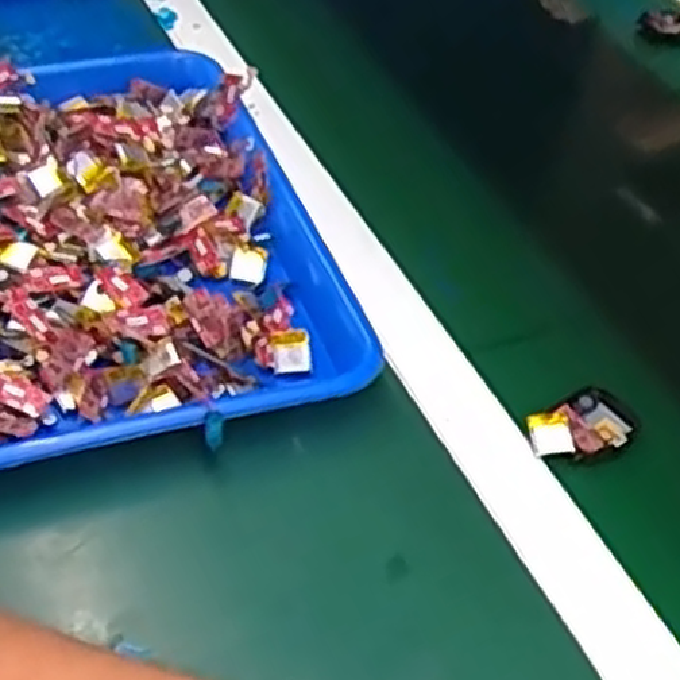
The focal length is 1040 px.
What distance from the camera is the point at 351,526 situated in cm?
46.9

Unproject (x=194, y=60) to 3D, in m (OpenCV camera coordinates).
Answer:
(-0.098, -0.188, 0.713)

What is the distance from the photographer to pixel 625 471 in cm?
52.2

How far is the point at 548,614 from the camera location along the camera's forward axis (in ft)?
1.419

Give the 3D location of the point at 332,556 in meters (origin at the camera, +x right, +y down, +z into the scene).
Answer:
(-0.003, 0.098, 0.460)

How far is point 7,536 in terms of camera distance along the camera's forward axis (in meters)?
0.464

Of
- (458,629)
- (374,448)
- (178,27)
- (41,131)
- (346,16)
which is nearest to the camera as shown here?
(458,629)

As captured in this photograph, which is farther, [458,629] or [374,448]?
[374,448]

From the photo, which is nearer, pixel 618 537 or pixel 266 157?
pixel 618 537

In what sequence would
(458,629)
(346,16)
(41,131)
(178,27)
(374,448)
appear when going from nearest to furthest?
(458,629) < (374,448) < (41,131) < (178,27) < (346,16)

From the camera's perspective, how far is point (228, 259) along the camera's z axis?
0.576m

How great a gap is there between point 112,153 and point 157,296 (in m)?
0.101

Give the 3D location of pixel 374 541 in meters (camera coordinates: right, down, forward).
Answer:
(0.016, 0.091, 0.463)

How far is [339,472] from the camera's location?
48.8 centimetres

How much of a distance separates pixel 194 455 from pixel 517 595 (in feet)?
0.543

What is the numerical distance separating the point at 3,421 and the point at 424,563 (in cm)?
20.5

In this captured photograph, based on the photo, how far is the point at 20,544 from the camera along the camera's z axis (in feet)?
1.504

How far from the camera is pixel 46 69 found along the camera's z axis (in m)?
0.677

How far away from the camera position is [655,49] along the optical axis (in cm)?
87.3

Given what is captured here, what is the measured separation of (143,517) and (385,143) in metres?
1.289

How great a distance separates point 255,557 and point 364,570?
0.164 feet
